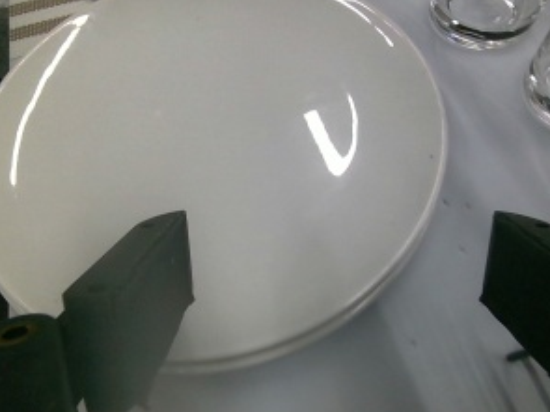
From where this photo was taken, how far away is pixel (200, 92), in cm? 20.4 cm
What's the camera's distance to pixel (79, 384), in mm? 62 mm
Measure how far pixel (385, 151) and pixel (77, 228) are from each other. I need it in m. 0.131 m
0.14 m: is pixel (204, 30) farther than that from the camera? Yes
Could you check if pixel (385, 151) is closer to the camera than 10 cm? No
